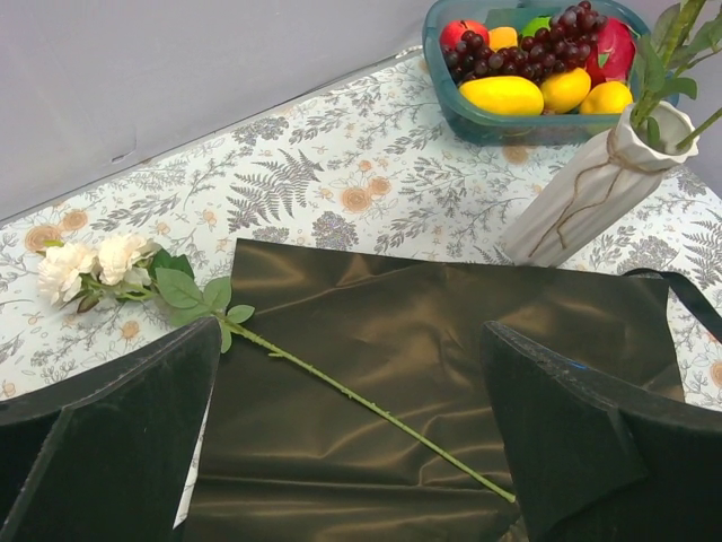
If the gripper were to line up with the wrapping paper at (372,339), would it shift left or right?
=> right
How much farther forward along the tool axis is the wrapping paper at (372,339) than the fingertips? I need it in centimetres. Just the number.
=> 19.5
